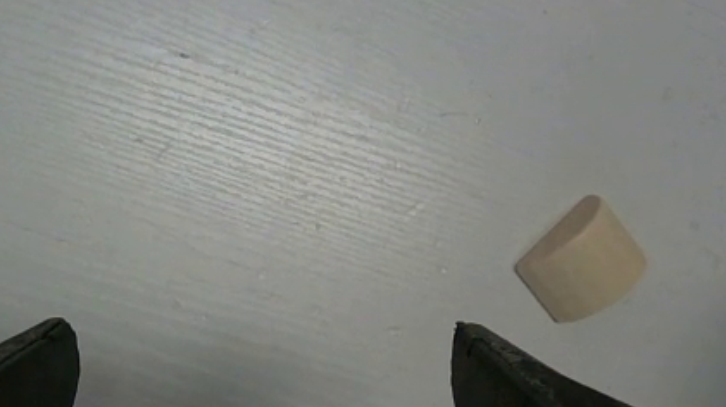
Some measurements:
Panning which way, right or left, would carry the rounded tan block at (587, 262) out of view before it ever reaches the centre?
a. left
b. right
a

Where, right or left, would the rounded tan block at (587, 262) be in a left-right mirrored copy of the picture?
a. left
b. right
a

